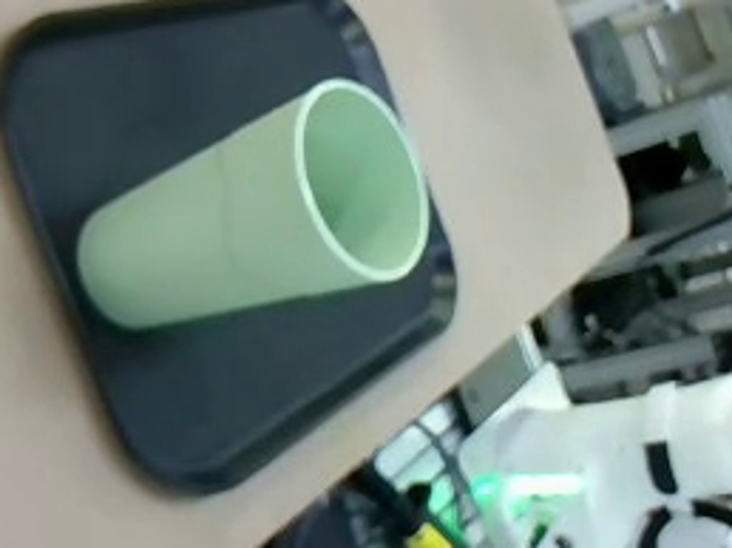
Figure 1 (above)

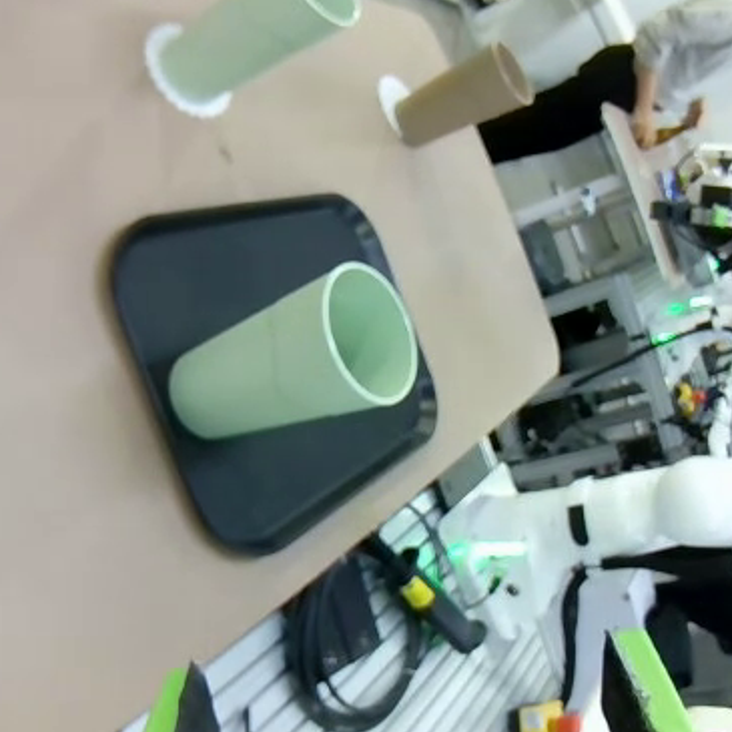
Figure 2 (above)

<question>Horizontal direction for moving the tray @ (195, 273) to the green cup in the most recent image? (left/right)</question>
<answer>right</answer>
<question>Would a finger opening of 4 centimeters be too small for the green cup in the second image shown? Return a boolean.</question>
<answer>true</answer>
